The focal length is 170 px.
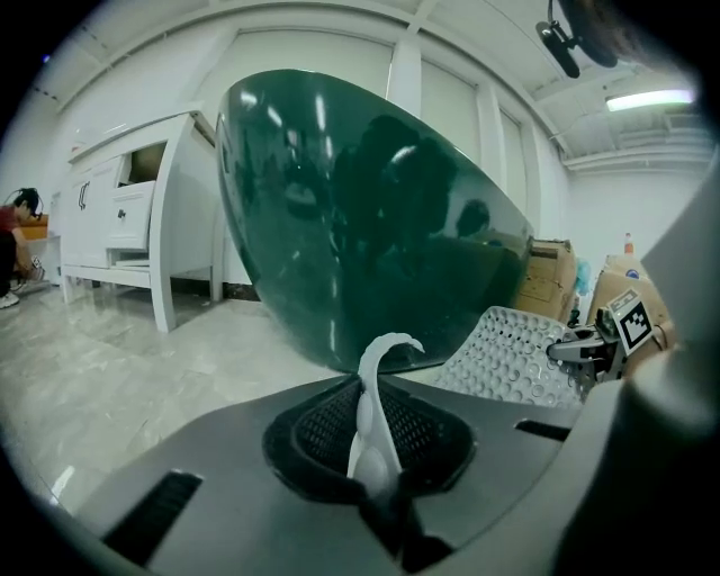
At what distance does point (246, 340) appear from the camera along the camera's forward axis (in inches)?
19.07

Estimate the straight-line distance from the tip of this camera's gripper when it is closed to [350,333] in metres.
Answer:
0.243

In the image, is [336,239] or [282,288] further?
[282,288]

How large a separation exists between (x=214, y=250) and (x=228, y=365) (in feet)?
2.149

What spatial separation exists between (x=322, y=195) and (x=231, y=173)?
20.2 centimetres

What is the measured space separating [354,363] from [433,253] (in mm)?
308

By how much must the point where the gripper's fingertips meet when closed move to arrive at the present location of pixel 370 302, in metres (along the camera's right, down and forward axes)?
(0.012, -0.030, 0.213)

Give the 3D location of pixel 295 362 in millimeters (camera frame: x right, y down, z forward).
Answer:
(-178, 200, 429)

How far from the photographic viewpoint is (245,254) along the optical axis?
31.9 centimetres

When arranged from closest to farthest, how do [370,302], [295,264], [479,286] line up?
1. [295,264]
2. [370,302]
3. [479,286]

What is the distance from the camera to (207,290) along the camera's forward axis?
2.509ft

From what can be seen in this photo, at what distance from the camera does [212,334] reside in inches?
18.07

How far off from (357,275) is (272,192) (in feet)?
0.651

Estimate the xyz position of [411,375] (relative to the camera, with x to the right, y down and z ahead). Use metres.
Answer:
(0.145, 0.243, 0.443)

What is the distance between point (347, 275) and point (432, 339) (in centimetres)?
29.6

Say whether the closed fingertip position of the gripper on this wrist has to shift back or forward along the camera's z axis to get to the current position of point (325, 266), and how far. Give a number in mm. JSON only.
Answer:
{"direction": "forward", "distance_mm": 175}

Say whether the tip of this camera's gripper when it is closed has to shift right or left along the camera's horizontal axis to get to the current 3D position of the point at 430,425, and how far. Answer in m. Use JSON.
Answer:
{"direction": "right", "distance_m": 0.024}

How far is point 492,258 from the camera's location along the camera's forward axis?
1.272ft

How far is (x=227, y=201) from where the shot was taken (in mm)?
277

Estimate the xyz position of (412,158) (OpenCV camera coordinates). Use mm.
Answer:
(87, -222, 236)

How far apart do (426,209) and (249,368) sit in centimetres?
53.6

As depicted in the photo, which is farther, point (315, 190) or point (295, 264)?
point (295, 264)

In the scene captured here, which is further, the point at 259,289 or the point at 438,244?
the point at 259,289

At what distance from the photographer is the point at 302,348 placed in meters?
0.426

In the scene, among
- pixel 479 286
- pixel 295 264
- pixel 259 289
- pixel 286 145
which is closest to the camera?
pixel 286 145

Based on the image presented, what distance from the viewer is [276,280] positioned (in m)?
0.322

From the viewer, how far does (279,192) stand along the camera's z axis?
234mm
